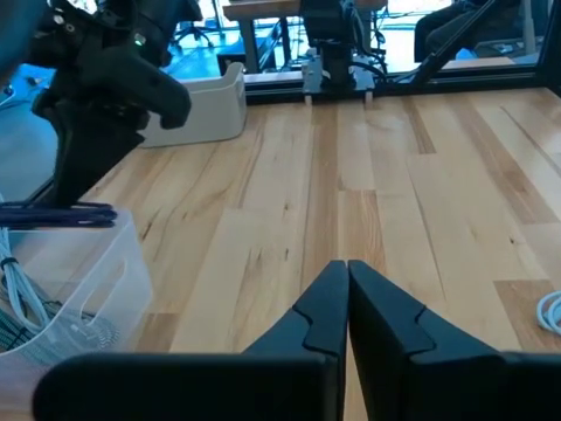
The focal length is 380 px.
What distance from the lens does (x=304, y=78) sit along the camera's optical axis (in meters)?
0.68

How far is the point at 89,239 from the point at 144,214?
6.6 cm

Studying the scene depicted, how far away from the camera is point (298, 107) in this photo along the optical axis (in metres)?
0.68

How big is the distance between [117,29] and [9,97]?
4.22 m

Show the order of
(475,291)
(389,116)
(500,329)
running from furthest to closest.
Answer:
(389,116)
(475,291)
(500,329)

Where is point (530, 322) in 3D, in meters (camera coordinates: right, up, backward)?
(0.193, -0.087, -0.274)

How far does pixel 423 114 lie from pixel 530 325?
408mm

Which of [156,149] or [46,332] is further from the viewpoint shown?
[156,149]

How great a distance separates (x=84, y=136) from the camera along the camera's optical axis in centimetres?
29.0

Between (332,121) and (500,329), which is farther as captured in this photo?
(332,121)

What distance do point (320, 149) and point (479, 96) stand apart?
315 mm

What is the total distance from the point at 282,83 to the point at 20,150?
108.21 inches

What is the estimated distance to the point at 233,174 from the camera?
0.52 m

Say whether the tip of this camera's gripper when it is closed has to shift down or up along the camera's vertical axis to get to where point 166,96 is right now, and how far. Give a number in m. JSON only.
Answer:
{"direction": "up", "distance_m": 0.099}

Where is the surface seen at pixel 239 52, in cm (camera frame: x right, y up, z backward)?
(-24.4, 94.7, -229.8)

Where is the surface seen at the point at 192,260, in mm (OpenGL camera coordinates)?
(-88, -50, -391)

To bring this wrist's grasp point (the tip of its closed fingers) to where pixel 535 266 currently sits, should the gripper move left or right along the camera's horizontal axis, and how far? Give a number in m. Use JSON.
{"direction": "right", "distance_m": 0.207}

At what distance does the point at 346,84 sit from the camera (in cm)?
66.8

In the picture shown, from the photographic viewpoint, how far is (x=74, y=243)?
0.42 meters

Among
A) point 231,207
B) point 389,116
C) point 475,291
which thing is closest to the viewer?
point 475,291

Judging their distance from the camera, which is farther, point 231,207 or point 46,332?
point 231,207

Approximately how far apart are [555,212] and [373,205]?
188 mm

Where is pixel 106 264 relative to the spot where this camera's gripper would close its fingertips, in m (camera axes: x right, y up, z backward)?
(-0.146, -0.020, -0.180)

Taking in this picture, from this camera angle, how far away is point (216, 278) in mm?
364

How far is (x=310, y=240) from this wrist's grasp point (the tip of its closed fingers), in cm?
28.2

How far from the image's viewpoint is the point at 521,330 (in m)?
0.27

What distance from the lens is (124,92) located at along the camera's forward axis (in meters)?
0.26
